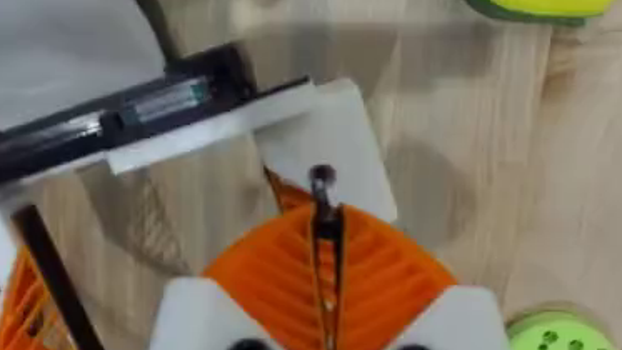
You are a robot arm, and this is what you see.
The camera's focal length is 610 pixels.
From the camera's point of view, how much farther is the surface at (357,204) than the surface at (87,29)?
6.1 centimetres
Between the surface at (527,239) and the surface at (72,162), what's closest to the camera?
the surface at (72,162)
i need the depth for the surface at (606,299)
41.3 centimetres
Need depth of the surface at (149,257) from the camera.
41.1 centimetres
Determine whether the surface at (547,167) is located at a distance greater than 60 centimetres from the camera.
no
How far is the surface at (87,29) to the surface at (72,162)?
6.6 centimetres
